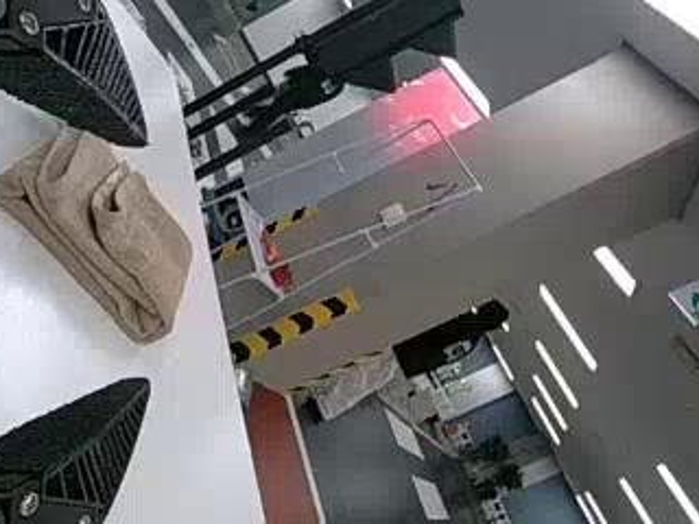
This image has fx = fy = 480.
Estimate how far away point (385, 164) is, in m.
2.750
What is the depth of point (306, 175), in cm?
286.7
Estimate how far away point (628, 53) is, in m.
2.497
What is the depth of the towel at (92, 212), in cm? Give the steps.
True size ≈ 20.5 cm
Endpoints: (35, 154), (179, 300)
Apparent size = √((179 - 35)² + (300 - 154)²) = 205 px
Depth = focal length × true size / apparent size = 480 × 20.5 / 205 = 48.0 cm
